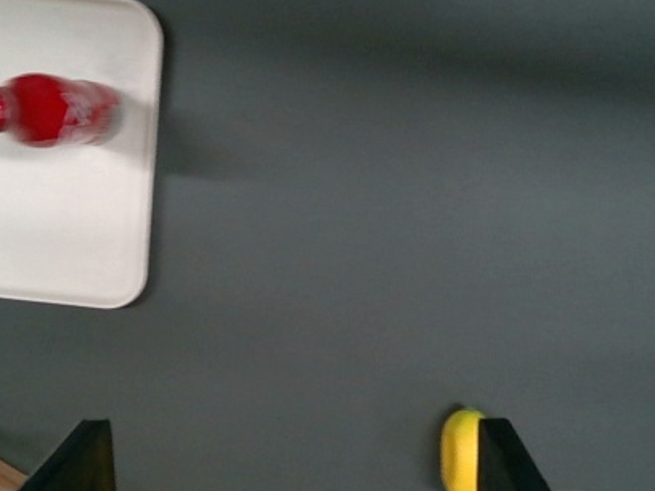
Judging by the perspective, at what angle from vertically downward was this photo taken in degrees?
Roughly 11 degrees.
